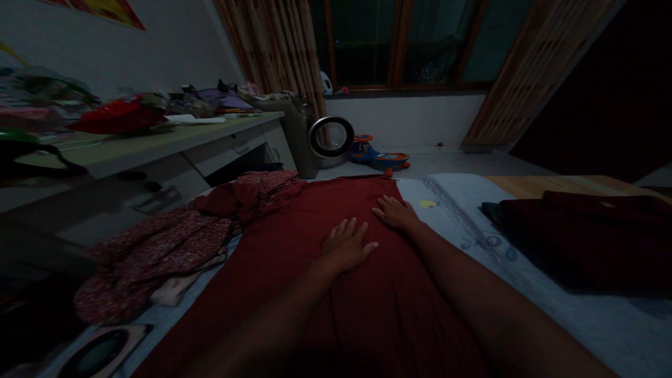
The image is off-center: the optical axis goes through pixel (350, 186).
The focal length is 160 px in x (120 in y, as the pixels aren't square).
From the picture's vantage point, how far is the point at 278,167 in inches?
34.08

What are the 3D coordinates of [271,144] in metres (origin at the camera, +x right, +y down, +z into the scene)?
(-0.468, -0.331, 0.971)

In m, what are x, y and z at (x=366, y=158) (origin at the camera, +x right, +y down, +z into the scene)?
(0.200, -0.448, 1.947)

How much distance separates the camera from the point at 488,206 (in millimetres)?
418

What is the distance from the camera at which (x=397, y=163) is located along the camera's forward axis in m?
1.650

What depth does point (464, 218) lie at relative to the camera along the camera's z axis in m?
0.434

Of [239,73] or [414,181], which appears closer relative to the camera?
[414,181]

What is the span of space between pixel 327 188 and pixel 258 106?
3.646 feet

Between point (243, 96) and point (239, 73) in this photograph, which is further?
point (239, 73)

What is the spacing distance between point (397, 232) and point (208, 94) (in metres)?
1.259

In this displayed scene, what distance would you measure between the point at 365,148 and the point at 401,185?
1348 millimetres

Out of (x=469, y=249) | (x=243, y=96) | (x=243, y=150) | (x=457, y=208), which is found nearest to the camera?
(x=469, y=249)

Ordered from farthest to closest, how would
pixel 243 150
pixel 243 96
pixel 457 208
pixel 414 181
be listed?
pixel 243 96
pixel 243 150
pixel 414 181
pixel 457 208

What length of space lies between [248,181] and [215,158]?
16.8 cm

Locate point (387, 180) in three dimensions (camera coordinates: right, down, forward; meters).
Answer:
(0.142, -0.027, 0.615)

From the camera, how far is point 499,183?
0.564 meters

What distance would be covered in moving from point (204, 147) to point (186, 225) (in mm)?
366

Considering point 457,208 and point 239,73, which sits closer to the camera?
point 457,208

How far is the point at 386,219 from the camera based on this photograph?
41.3cm

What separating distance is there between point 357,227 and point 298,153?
4.046 ft

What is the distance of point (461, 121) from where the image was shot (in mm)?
1943

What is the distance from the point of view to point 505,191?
1.701 ft

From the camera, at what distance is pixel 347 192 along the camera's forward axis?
55.0cm
